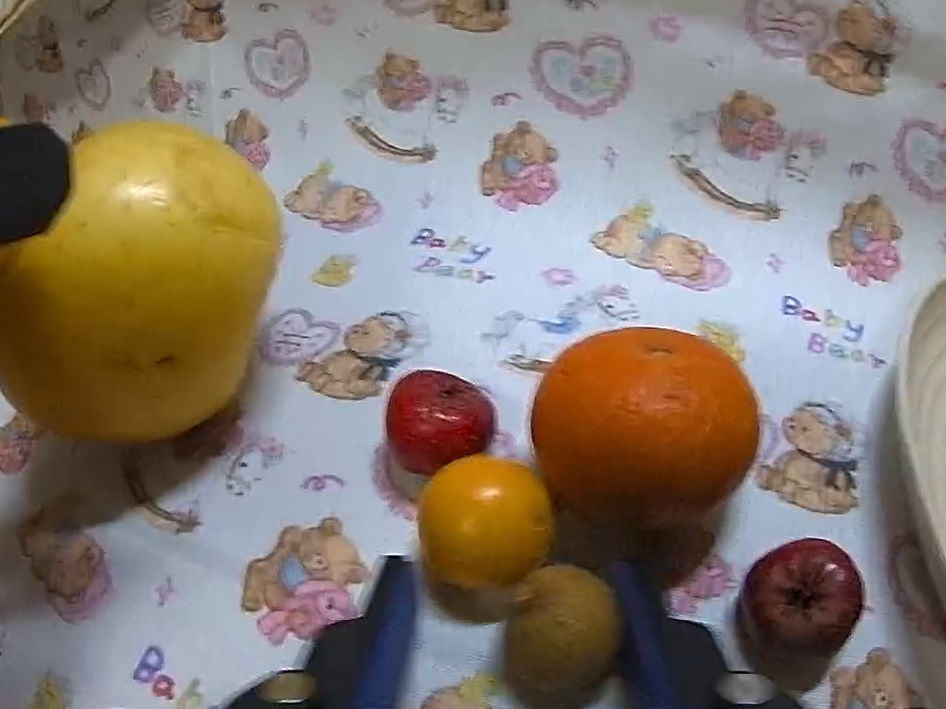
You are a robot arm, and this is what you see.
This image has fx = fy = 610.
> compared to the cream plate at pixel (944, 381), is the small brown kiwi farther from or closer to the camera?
closer
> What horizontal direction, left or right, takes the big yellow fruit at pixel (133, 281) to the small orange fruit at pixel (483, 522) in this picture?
right
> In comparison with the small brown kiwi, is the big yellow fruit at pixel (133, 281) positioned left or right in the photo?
left
